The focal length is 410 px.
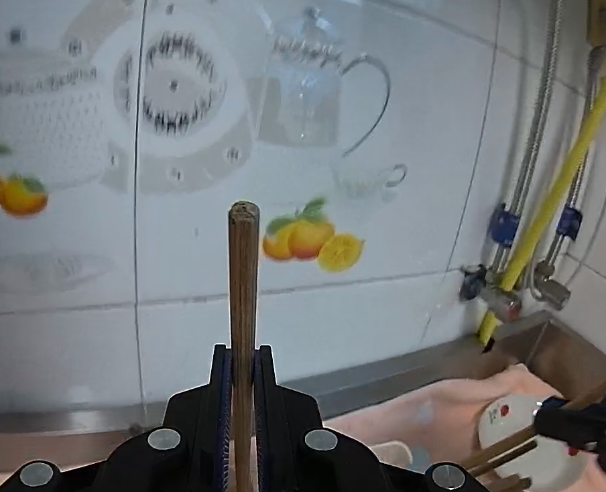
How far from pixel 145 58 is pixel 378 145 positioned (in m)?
0.196

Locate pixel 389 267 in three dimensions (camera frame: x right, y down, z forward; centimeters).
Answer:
(8.5, 2.0, 40.2)

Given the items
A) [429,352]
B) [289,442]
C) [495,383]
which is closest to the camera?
[289,442]

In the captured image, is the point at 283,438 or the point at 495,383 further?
the point at 495,383

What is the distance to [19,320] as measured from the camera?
0.832 ft

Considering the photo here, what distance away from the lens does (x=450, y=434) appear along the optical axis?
1.632 feet

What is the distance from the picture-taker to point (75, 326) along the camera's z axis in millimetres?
278

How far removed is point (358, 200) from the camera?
350mm

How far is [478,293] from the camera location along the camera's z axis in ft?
1.544

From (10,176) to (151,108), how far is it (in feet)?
0.340

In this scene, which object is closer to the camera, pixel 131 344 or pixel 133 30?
pixel 133 30

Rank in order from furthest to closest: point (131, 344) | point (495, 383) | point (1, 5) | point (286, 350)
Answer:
point (495, 383), point (286, 350), point (131, 344), point (1, 5)

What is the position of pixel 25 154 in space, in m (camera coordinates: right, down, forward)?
(-0.173, -0.060, 0.213)

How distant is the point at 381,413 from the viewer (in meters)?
0.453

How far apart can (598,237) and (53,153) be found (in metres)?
0.713

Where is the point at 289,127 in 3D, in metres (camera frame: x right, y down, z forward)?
(-0.008, -0.087, 0.293)

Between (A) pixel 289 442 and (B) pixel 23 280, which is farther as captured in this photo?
(B) pixel 23 280

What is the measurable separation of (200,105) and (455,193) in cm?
27.1

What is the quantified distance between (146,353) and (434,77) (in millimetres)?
346

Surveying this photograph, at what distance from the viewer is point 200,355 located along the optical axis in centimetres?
34.3

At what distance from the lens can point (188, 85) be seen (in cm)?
24.7

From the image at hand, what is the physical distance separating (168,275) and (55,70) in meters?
0.170

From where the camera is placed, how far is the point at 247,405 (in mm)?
117
